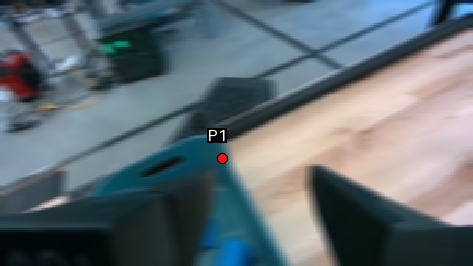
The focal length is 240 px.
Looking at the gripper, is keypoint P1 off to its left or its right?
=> I'd say left.
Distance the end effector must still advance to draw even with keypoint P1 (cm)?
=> Looks like 15.1 centimeters.
